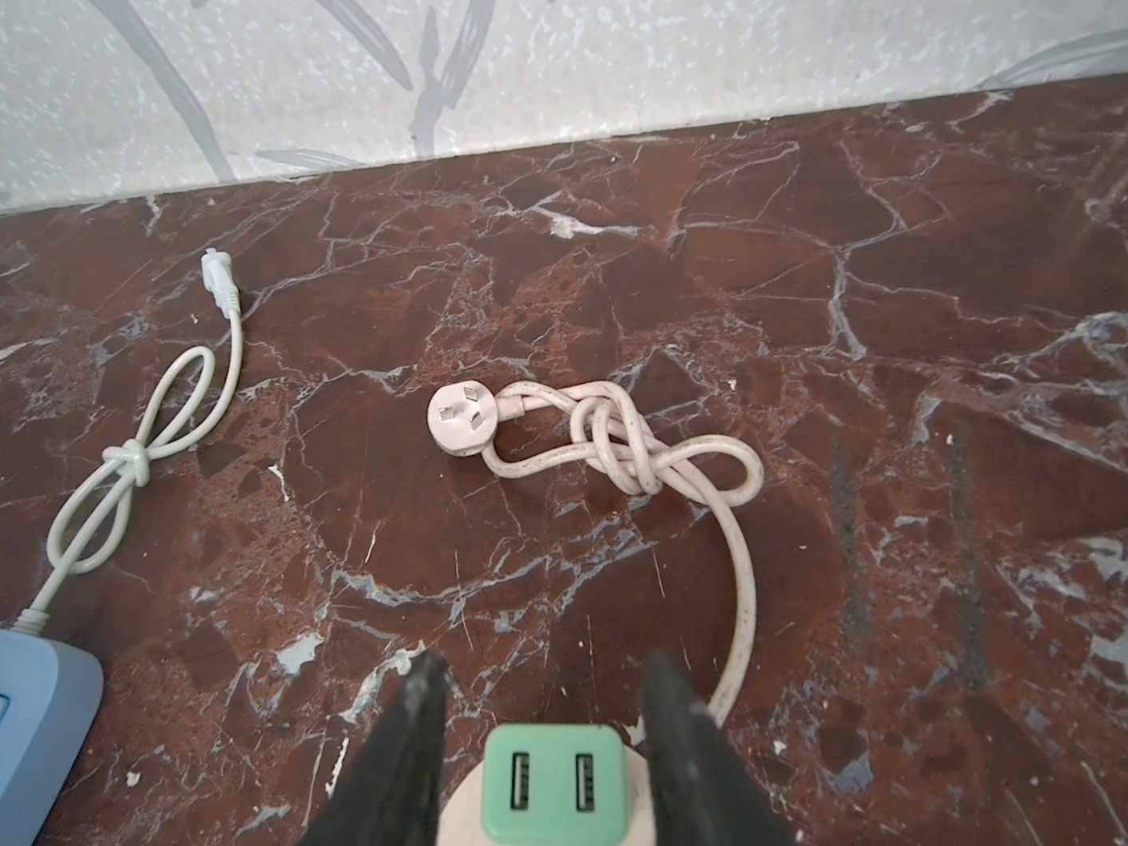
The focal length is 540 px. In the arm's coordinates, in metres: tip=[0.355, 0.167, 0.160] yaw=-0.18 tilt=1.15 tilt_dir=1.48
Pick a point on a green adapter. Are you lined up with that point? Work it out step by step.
Green adapter: pixel (553, 771)
Where the gripper would land, going straight down: (579, 737)
Offset right in the picture ≈ -0.008 m
Offset up in the picture ≈ -0.007 m
Picture right, in the arm's axes = (cos(yaw), sin(yaw)) = (cos(-0.18), sin(-0.18)) = (0.984, -0.179)
Picture up, in the arm's axes = (-sin(yaw), cos(yaw)) = (0.179, 0.984)
Move = offset right · picture right + offset up · picture up = -0.008 · (0.984, -0.179) + (-0.007) · (0.179, 0.984) = (-0.009, -0.005) m
New position = tip + move = (0.355, 0.167) + (-0.009, -0.005) = (0.346, 0.162) m
Length of the move = √((-0.009)² + (-0.005)²) = 0.010 m
Lined up (within 0.02 m)? 0.010 < 0.02, so yes
